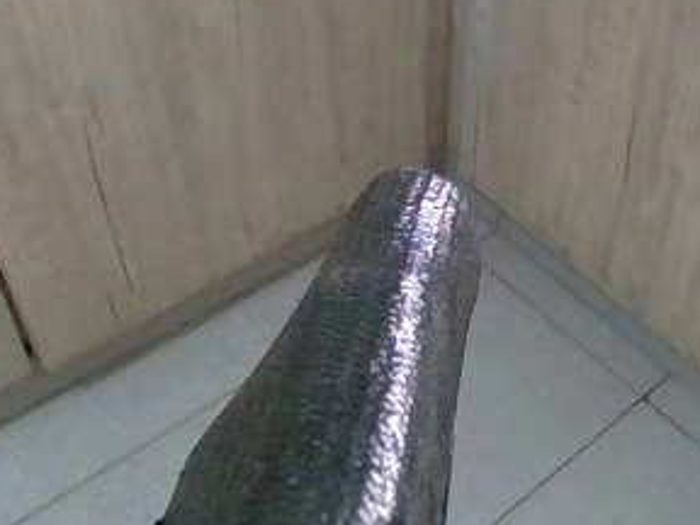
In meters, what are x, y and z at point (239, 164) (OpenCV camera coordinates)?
(-0.101, -0.094, 0.964)

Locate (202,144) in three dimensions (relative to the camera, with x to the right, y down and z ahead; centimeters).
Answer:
(-12.9, -10.7, 92.0)

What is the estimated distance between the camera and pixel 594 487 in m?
0.905

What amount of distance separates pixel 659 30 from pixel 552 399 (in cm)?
37.2

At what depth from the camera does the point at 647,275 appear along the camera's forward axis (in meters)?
0.982

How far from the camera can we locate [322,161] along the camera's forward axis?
103.3cm

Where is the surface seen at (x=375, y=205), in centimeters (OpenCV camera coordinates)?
(0.2, -0.5, 9.2)

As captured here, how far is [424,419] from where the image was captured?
0.069 meters

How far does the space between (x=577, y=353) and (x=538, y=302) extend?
0.245 feet

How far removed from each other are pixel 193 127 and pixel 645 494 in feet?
1.702

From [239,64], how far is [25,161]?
0.190 metres

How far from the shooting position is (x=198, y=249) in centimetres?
100.5

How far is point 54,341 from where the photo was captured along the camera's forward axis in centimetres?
97.4

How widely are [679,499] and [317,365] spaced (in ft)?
2.945

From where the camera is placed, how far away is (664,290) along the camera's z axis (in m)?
0.973

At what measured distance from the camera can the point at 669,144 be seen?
33.88 inches

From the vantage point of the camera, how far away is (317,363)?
70 mm

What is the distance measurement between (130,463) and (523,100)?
0.501 m
